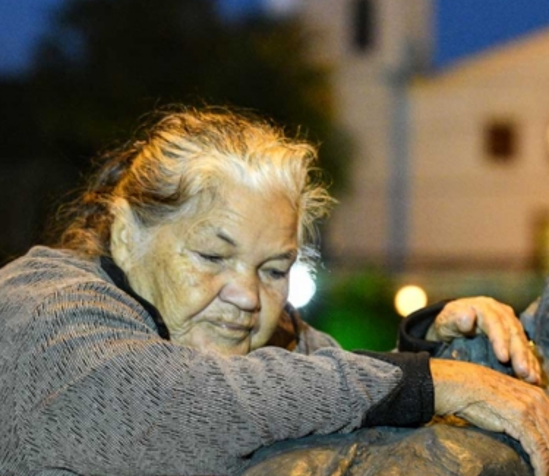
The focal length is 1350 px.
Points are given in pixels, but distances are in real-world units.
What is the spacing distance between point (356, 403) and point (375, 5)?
4258 centimetres

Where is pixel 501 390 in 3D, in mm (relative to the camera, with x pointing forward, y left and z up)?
(2656, -451, -303)

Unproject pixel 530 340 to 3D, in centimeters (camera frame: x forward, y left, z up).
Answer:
(329, -63, -25)

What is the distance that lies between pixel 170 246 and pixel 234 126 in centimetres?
30

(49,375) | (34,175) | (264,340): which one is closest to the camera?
(49,375)

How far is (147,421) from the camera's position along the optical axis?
2.41m

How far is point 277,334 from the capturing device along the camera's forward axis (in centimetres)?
328

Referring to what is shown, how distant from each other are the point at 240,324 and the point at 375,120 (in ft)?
134

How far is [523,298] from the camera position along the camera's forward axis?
34.4m

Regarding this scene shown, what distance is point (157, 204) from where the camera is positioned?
2.84 metres

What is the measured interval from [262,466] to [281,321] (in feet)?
2.66

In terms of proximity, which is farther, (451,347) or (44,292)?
(451,347)

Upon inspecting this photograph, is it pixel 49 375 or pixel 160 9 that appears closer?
pixel 49 375

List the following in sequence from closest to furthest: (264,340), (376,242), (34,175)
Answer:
(264,340) < (34,175) < (376,242)

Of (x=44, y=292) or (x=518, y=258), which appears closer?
(x=44, y=292)

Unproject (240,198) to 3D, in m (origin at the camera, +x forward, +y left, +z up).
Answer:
(2.78, 0.07, 0.08)

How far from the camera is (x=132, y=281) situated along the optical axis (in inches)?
113

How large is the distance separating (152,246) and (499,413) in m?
0.81

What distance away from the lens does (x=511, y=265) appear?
139 ft

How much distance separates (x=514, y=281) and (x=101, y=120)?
16.3m

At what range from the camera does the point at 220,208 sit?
2.78 meters

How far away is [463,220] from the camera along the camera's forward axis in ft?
143

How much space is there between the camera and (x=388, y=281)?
2795cm
